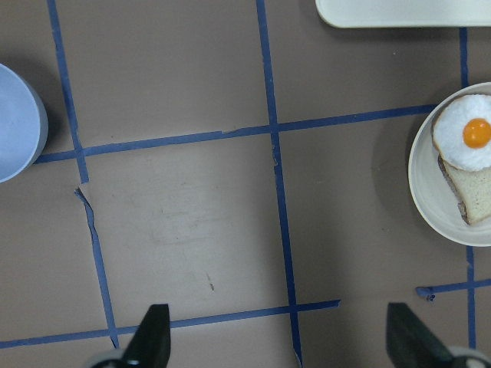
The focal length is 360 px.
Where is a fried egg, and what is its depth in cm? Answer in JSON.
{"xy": [462, 126], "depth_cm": 41.6}
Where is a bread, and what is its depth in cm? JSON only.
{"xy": [471, 185], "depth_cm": 43.6}
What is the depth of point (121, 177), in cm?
44.2
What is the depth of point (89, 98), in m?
0.428
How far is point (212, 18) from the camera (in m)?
0.419
